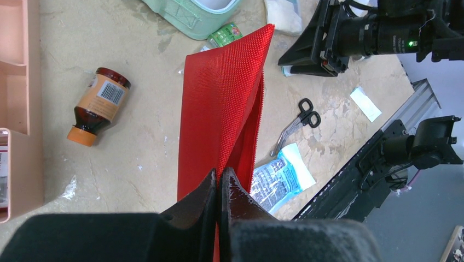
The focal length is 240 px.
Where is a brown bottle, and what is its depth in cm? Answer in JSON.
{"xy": [96, 110], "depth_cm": 28.1}
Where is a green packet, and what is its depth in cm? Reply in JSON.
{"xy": [227, 34], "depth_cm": 40.0}
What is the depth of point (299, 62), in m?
0.390
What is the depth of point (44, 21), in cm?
30.9
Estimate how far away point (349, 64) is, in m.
0.549
